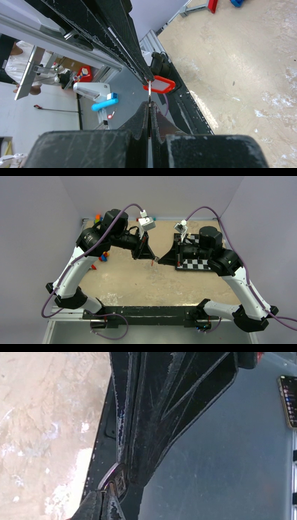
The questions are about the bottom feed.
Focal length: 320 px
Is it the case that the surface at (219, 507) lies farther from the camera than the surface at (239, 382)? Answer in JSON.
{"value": false}
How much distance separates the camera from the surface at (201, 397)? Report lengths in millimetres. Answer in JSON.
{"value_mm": 171}
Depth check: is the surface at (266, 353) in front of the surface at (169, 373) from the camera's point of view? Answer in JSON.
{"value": false}
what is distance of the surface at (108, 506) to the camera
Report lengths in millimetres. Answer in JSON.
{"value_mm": 121}
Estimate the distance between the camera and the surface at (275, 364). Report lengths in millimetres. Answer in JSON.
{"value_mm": 919}
